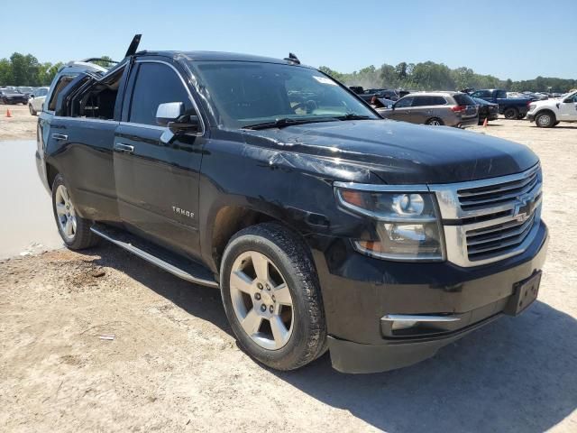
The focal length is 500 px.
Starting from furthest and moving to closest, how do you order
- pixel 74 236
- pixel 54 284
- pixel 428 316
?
1. pixel 74 236
2. pixel 54 284
3. pixel 428 316

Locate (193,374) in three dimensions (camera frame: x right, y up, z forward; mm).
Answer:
(-584, -971, 3057)

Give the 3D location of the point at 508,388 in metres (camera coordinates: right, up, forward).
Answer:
(1.29, -1.00, 2.91)

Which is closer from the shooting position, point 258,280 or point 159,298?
point 258,280

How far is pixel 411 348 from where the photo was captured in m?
2.54

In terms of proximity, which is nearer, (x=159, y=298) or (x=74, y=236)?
(x=159, y=298)

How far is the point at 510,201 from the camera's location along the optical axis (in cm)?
271

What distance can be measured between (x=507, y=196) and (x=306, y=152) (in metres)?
1.12

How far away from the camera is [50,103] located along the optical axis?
19.2ft

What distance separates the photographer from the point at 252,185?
116 inches

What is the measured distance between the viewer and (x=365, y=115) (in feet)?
13.7

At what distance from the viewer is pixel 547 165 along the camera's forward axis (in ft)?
37.0

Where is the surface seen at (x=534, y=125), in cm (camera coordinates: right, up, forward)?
(1248, 460, 2528)

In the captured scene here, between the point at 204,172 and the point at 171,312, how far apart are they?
1298 millimetres

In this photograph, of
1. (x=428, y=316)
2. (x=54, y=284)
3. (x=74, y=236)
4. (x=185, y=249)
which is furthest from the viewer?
(x=74, y=236)

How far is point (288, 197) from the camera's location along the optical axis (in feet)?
8.92

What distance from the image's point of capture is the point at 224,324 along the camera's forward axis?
3.76 meters

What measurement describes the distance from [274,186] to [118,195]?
2023 millimetres

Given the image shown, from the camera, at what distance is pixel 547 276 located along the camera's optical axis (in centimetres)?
452

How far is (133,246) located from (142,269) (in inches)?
30.1

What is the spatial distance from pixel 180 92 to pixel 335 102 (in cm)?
129

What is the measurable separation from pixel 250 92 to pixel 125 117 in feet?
4.01
